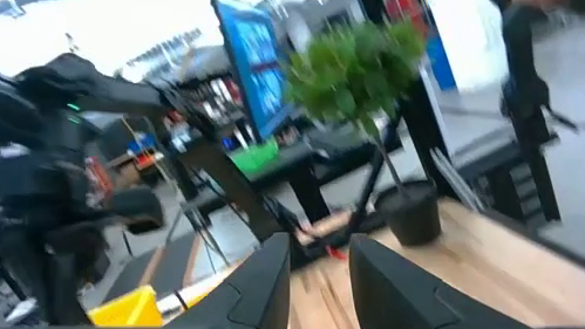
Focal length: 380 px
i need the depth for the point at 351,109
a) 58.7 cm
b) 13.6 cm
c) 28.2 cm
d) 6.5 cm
a

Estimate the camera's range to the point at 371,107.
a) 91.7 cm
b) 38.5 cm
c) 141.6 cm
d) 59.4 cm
d

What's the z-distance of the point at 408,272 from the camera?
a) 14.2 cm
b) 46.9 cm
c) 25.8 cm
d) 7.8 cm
d

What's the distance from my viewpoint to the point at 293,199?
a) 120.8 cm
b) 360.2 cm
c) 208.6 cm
a

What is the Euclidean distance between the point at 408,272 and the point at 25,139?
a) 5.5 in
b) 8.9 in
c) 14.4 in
c

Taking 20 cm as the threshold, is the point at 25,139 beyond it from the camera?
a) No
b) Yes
b

